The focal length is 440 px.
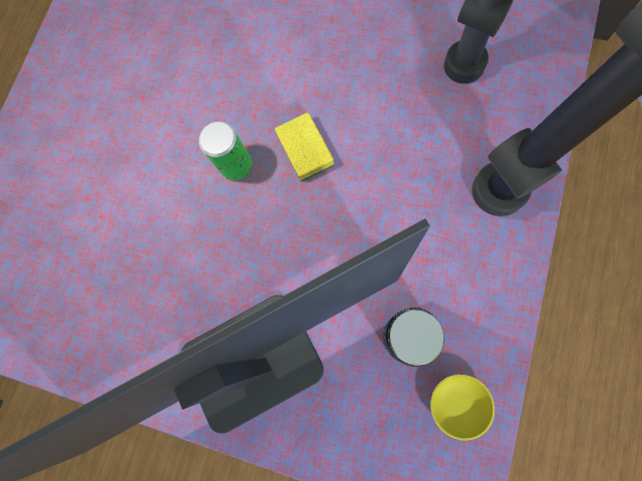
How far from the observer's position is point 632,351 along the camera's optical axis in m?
1.429

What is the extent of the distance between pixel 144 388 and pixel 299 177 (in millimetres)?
513

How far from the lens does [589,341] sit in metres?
1.447

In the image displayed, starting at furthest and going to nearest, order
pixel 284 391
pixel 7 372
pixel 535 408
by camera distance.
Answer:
pixel 535 408 → pixel 7 372 → pixel 284 391

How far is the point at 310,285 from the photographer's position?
0.371 m

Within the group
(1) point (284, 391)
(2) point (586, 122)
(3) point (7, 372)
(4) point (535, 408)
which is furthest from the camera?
(4) point (535, 408)

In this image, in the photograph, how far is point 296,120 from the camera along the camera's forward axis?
0.844m

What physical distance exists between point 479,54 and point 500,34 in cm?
12.4

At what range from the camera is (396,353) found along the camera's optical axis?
0.652 meters

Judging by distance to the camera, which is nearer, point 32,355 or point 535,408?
point 32,355

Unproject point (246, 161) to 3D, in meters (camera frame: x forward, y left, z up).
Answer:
(0.821, 0.139, 0.147)

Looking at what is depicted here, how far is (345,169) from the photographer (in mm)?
845

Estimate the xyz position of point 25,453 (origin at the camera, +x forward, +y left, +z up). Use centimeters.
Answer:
(39.3, 26.4, -19.0)

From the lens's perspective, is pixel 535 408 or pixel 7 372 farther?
pixel 535 408

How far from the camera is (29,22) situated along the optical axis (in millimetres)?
1943

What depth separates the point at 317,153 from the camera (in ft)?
2.706

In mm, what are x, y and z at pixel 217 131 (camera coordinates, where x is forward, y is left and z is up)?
(751, 177, 186)

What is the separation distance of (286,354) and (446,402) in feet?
0.923

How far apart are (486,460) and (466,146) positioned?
54.7 cm

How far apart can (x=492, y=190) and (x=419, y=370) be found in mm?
334

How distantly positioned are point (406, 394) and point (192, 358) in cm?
47.6

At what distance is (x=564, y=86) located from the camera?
84.2 centimetres
